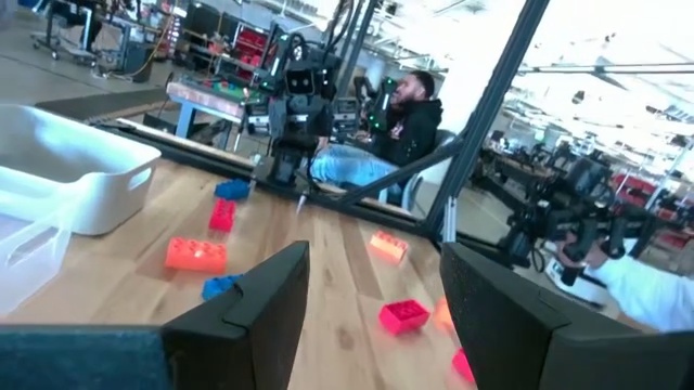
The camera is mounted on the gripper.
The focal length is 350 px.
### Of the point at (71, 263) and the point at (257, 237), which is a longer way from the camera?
My answer is the point at (257, 237).

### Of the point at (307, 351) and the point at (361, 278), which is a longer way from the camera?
My answer is the point at (361, 278).

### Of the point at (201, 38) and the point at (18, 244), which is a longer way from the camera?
My answer is the point at (201, 38).

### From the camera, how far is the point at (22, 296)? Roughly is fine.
Estimated at 281 mm.

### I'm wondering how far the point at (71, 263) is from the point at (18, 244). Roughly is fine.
Straight line: 113 mm.

